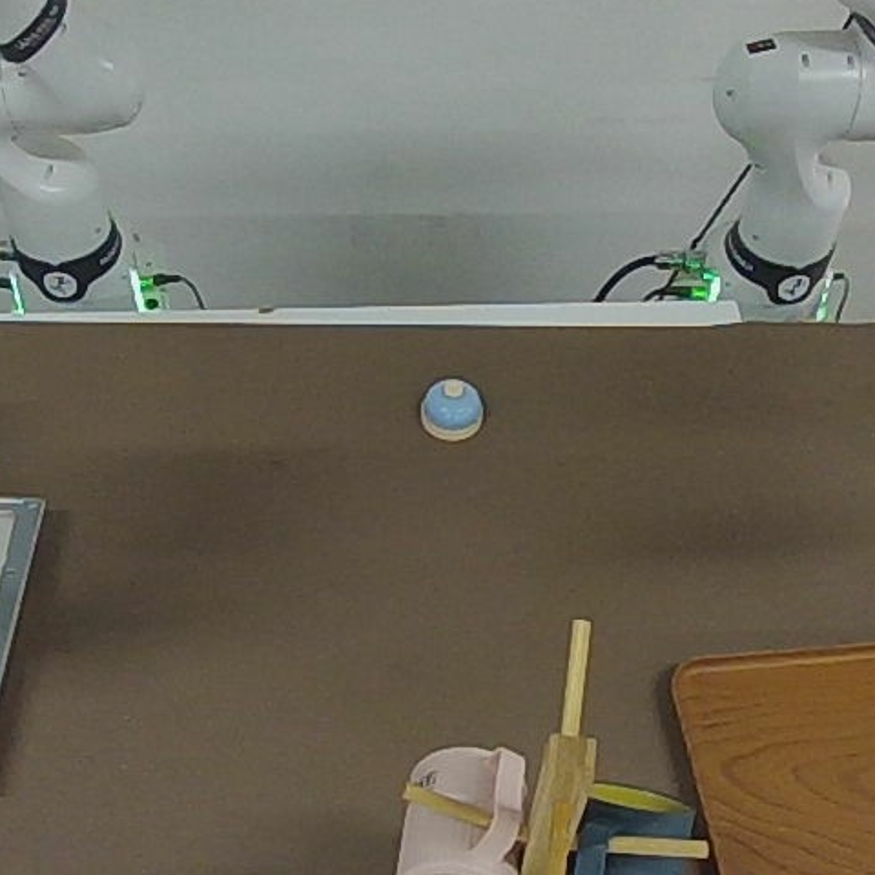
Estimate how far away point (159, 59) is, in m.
1.636
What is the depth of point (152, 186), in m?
1.821
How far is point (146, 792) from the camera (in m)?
0.923
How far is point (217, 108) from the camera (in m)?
1.703
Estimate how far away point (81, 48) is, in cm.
106.9
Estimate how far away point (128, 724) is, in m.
0.959
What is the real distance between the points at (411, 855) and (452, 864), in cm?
3.2
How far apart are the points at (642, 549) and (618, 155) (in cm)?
98.4
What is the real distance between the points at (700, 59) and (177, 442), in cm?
104.2
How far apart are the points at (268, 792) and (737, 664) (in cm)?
42.2
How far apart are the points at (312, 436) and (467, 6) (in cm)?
81.4
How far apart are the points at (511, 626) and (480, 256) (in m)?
1.102
